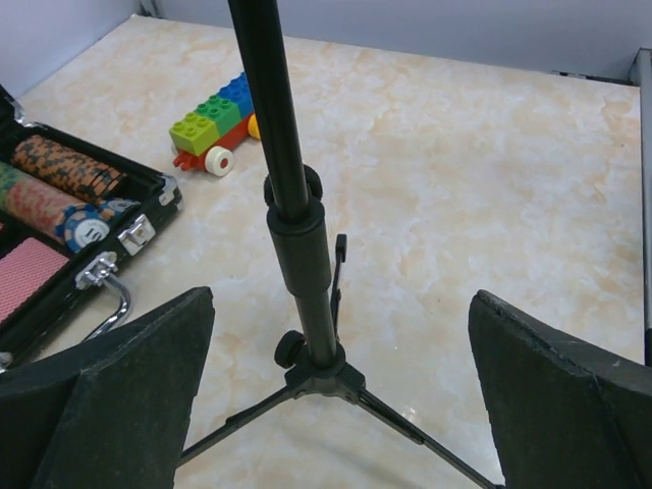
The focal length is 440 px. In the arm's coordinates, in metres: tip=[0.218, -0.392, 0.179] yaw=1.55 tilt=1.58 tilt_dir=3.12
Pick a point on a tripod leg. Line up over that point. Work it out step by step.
Tripod leg: pixel (198, 448)
Going straight down, the gripper lands at: (358, 446)
Error right in the image: about -0.098 m
Error up in the image: about -0.003 m
Image right, in the arm's axes = (cos(yaw), sin(yaw)) = (cos(1.55), sin(1.55)) = (0.021, 1.000)
Image up, in the arm's axes = (-sin(yaw), cos(yaw)) = (-1.000, 0.021)
Move = error right * image right + error up * image up = -0.098 * (0.021, 1.000) + (-0.003) * (-1.000, 0.021) = (0.001, -0.098) m
Target = tip + move = (0.218, -0.392) + (0.001, -0.098) = (0.219, -0.490) m
Length of the move = sqrt(0.001^2 + (-0.098)^2) = 0.098 m
Lined up before the move (within 0.02 m)? 0.098 >= 0.02, so no
